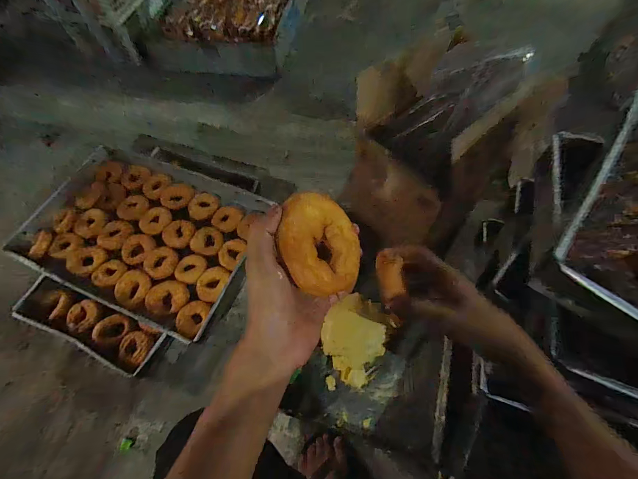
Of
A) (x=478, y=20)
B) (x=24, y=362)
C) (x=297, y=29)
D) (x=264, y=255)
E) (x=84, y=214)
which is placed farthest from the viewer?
(x=478, y=20)

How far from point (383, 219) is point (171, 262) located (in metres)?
0.574

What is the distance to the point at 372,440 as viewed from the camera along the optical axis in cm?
66.1

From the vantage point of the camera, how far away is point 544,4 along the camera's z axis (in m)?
1.430

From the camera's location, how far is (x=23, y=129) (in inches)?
46.76

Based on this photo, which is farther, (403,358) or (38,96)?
(38,96)

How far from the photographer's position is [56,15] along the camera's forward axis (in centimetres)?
112.0

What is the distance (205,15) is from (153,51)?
242 millimetres

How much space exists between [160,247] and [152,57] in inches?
32.61

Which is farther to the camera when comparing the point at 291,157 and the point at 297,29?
the point at 297,29

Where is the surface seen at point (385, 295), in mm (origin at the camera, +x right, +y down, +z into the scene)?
(80, 67, 365)

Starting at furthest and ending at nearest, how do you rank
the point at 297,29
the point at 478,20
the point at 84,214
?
1. the point at 478,20
2. the point at 297,29
3. the point at 84,214

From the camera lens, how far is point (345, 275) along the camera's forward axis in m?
0.289

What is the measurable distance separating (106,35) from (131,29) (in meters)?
0.097

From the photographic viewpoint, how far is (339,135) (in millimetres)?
1041

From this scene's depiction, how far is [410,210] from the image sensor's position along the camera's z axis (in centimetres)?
68.5

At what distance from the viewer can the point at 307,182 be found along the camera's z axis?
41.90 inches

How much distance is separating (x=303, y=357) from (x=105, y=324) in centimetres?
74.3

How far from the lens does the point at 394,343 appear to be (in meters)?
0.754

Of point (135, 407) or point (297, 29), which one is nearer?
point (135, 407)

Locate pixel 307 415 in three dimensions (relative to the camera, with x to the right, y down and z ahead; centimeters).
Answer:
(-2.6, 39.7, 68.2)

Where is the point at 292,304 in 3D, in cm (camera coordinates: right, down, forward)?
(-2.2, 5.5, 25.6)

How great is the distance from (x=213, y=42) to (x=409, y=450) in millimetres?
1435
